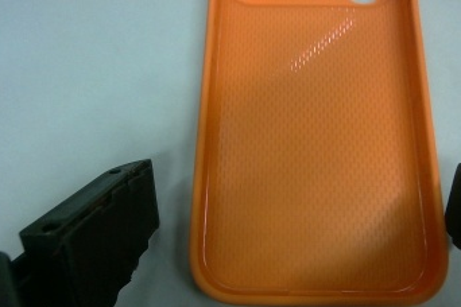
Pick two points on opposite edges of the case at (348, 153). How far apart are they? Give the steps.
Physical size ≈ 7.7 cm
Edge pixels: (197, 153), (436, 153)
Size in the image = 436 − 197 = 239 px
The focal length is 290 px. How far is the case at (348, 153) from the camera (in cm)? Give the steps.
Distance from the camera = focal length × physical size ÷ size in the image = 290 × 7.7 ÷ 239 = 9.3 cm
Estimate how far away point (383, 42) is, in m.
0.11
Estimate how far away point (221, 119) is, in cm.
10.2
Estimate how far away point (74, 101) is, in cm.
10.5
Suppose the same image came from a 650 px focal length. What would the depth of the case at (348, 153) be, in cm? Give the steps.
Distance from the camera = focal length × physical size ÷ size in the image = 650 × 7.7 ÷ 239 = 20.9 cm
